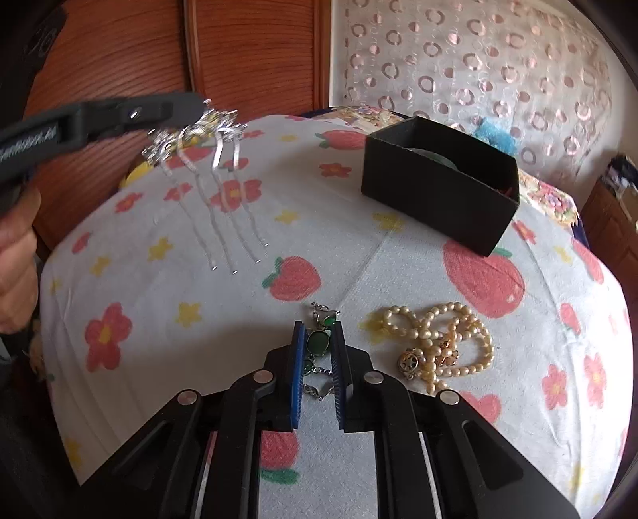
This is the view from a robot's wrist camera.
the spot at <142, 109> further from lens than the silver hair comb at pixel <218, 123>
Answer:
no
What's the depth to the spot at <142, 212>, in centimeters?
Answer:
Maybe 21.0 cm.
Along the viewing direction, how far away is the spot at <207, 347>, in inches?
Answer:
Roughly 4.9 in from the viewpoint.
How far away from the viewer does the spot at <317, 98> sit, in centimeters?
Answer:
112.4 cm or so.
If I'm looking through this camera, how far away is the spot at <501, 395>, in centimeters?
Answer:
10.1 cm or so.
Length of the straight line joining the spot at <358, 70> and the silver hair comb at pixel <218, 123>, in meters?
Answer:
I get 2.259 m.
